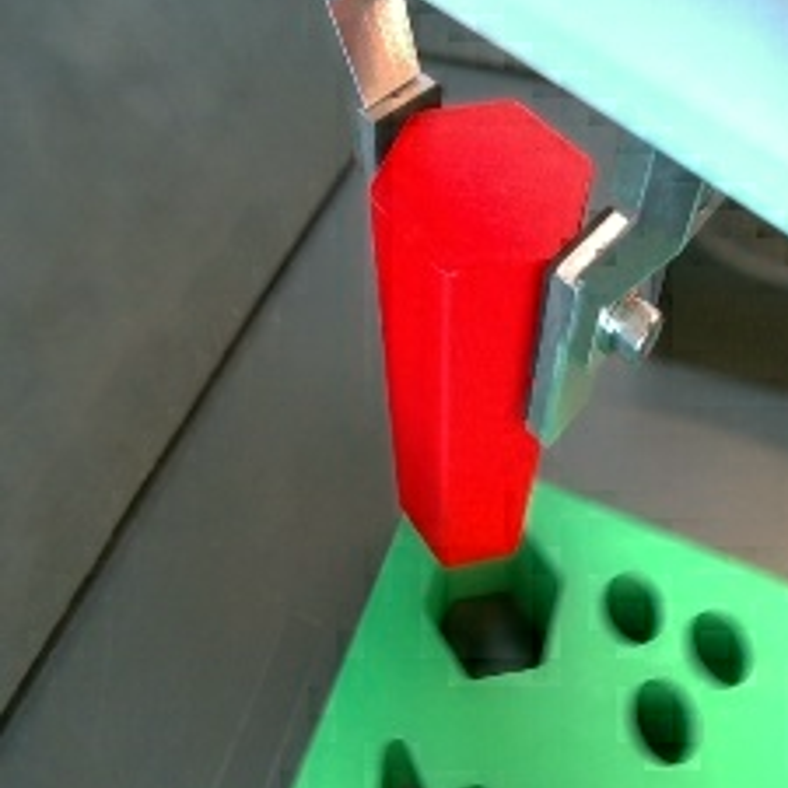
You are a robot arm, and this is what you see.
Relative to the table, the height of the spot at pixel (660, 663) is 5.0 centimeters.
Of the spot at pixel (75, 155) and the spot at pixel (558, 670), the spot at pixel (75, 155) is higher.
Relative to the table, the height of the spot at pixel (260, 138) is 4.8 centimeters.
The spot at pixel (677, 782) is 4.9 centimeters above the table.
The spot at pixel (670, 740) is 2.8 centimeters above the table.
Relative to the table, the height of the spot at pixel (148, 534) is 0.0 centimeters.
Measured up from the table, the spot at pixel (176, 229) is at 5.0 centimeters.
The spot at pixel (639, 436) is 0.0 centimeters above the table.
